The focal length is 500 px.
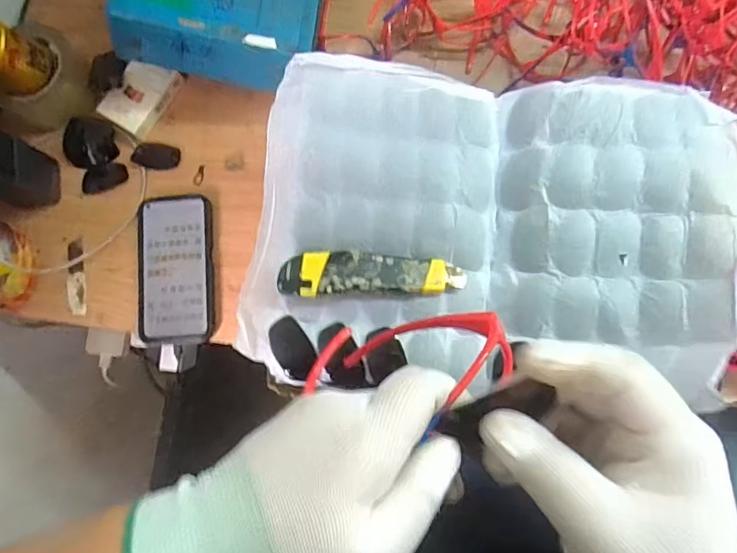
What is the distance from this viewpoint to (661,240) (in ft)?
1.411

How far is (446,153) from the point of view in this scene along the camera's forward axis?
452mm

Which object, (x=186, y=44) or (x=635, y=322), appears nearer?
(x=635, y=322)

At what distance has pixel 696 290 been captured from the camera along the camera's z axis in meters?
0.404

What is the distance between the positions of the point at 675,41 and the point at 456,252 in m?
0.325

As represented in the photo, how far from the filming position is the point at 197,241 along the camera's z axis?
0.555 metres

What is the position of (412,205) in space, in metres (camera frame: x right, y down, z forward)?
(0.039, -0.064, 0.447)

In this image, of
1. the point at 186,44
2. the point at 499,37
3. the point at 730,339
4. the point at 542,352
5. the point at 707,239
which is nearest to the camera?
the point at 542,352

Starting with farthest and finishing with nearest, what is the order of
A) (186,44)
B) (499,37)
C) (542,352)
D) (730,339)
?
(499,37) > (186,44) > (730,339) > (542,352)

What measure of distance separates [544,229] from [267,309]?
0.254 metres

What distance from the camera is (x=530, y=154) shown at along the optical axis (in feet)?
1.494

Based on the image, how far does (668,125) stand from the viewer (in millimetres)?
436

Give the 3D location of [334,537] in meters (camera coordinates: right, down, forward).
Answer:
(-0.013, 0.097, 0.187)

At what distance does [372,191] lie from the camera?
448mm

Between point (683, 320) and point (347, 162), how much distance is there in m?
0.307

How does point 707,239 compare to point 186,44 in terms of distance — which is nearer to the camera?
point 707,239

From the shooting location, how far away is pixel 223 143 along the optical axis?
587 mm

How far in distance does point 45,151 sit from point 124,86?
0.121 metres

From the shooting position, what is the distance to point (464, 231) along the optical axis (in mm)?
451

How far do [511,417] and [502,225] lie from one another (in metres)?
0.282

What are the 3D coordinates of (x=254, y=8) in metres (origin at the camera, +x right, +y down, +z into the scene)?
(-0.113, -0.265, 0.496)

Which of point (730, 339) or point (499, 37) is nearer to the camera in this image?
point (730, 339)

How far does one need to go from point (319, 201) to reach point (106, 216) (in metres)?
0.296
